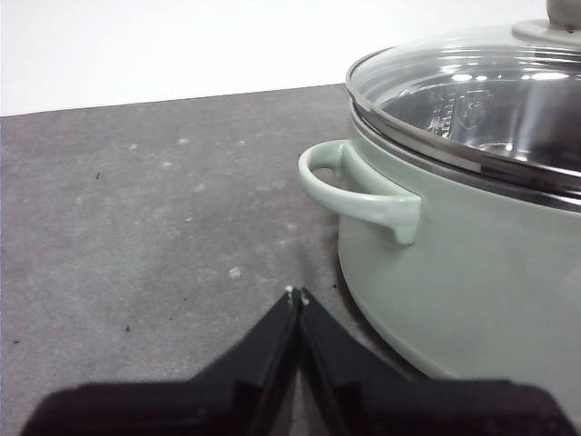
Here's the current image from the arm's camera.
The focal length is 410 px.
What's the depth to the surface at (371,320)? About 0.242 m from the camera.
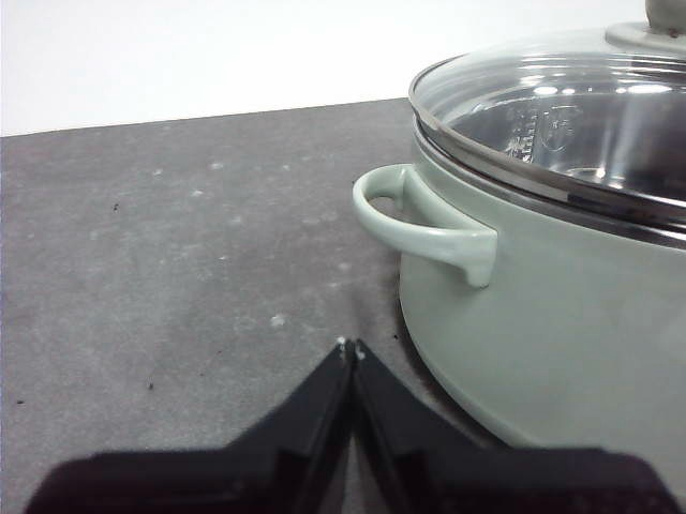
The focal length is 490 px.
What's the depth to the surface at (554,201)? About 0.158 m from the camera.
